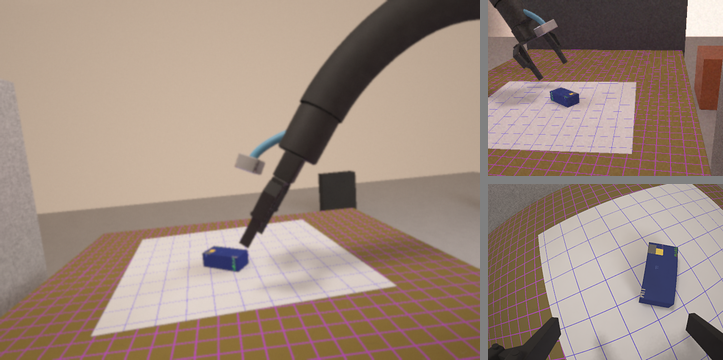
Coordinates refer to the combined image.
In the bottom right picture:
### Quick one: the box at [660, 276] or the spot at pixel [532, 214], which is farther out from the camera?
The spot at pixel [532, 214].

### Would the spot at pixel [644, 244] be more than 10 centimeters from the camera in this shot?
Yes.

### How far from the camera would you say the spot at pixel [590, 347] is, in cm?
15.5 centimeters.

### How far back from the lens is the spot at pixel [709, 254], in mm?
170 millimeters.

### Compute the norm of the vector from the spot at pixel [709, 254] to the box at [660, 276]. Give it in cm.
10.7 centimeters.

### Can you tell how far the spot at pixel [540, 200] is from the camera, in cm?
32.6 centimeters.

